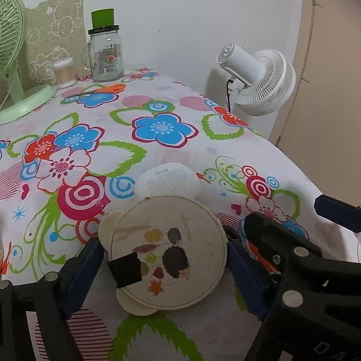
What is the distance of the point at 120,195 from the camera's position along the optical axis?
15.1cm

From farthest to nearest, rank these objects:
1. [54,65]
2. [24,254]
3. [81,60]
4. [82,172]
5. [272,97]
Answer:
[272,97], [81,60], [54,65], [82,172], [24,254]

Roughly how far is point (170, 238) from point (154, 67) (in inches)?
23.60

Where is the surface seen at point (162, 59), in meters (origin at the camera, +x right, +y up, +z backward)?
(-0.051, 0.409, -0.525)

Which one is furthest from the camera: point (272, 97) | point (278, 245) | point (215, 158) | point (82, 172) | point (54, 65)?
point (272, 97)

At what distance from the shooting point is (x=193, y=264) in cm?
10.1

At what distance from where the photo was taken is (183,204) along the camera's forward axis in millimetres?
118

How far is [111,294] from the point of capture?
0.096 metres

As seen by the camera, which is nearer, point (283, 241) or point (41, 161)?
point (283, 241)

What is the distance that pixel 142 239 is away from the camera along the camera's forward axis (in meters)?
0.105

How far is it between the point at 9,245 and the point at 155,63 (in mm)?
621

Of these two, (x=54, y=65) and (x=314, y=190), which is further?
(x=54, y=65)

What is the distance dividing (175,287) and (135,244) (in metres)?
0.035

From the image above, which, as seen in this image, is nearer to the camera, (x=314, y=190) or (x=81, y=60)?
(x=314, y=190)

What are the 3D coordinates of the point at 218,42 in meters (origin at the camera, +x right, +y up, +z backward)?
(0.159, 0.532, -0.559)

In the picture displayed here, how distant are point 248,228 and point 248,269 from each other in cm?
2.9

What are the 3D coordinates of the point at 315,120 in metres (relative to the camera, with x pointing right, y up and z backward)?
(0.764, 0.342, -0.800)

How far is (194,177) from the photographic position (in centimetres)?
14.5

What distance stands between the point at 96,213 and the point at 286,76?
630mm

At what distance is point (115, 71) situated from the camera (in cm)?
35.6

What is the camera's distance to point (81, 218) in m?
0.131

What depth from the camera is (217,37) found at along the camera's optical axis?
541mm

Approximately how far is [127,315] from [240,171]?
0.527 feet
